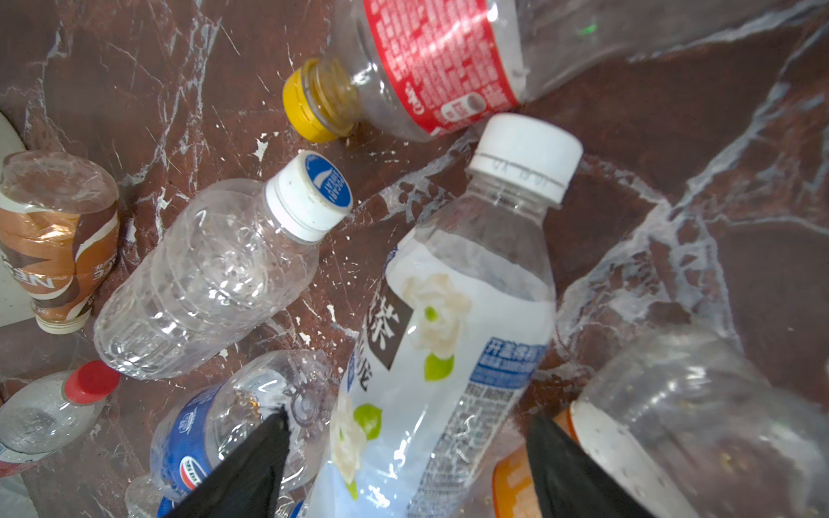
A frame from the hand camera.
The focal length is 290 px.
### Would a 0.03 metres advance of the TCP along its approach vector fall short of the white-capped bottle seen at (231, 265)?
yes

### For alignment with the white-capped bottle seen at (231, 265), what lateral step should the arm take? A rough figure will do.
left by 0.07 metres

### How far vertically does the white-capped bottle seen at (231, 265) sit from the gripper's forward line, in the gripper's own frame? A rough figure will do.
up by 0.03 metres

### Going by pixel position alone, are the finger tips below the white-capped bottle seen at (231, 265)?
yes

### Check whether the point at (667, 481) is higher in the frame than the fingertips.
no

